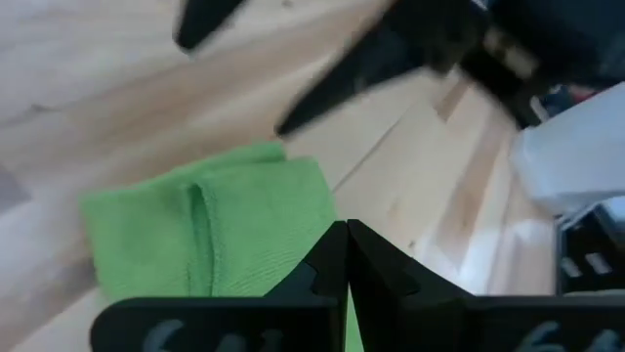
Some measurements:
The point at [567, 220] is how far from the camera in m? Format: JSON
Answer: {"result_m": 0.464}
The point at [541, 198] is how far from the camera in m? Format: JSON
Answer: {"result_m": 0.430}
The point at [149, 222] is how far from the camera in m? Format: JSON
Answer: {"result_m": 0.142}
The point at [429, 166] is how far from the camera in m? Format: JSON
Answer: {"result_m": 0.315}
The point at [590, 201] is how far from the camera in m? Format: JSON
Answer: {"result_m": 0.421}
